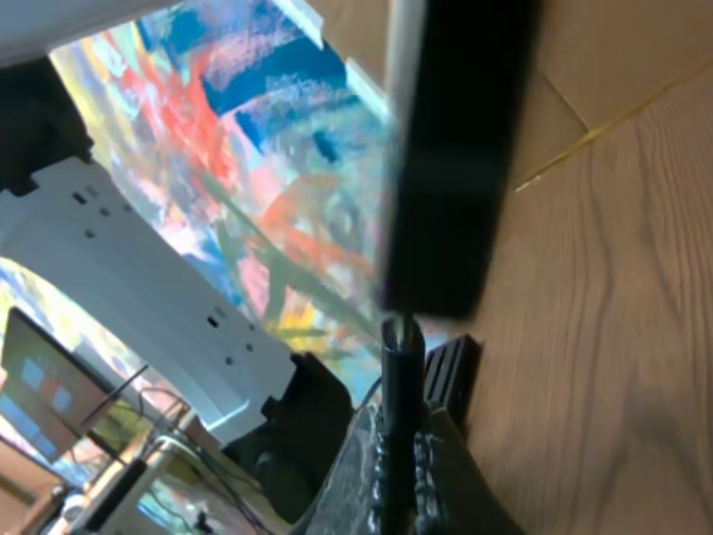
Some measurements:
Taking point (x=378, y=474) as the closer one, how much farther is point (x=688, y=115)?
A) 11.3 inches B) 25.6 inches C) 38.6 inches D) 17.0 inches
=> D
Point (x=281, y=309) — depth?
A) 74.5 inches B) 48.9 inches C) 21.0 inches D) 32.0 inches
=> B
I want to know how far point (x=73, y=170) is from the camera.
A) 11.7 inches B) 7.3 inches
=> A
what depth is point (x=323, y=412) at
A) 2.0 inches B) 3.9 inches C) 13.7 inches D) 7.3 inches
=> C
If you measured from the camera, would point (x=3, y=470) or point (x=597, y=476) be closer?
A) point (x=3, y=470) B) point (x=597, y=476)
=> B
